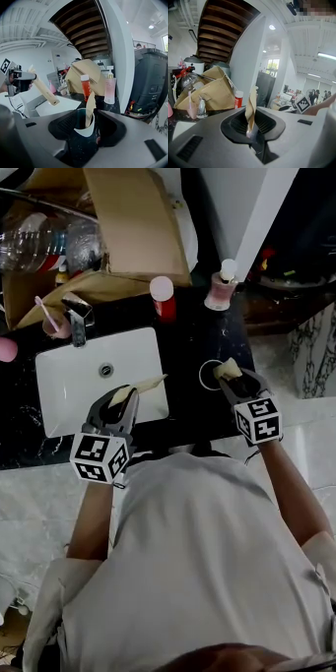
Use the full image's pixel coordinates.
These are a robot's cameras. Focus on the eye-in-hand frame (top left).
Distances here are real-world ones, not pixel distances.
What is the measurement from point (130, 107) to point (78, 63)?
3.176 ft

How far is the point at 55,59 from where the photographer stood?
7.594 feet

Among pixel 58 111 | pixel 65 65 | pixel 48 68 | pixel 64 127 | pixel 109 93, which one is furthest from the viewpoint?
pixel 48 68

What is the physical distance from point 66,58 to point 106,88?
341.8 centimetres

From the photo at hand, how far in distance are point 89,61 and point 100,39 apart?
1559mm

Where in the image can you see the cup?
(81, 131)

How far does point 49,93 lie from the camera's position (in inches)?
7.84

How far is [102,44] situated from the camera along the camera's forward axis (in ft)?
4.868

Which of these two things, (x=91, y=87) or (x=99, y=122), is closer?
(x=99, y=122)

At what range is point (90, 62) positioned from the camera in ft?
2.151

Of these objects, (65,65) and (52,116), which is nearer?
(52,116)

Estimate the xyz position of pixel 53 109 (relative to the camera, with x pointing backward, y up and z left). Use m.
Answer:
(-0.368, -0.219, 0.270)

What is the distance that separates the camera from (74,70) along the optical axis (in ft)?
1.393

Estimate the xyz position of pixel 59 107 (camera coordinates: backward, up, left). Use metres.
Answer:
(-0.385, -0.205, 0.215)

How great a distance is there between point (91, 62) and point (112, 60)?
1767 millimetres

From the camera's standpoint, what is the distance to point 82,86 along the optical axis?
0.352m

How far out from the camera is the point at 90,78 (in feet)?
1.265

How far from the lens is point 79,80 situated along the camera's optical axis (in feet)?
1.490
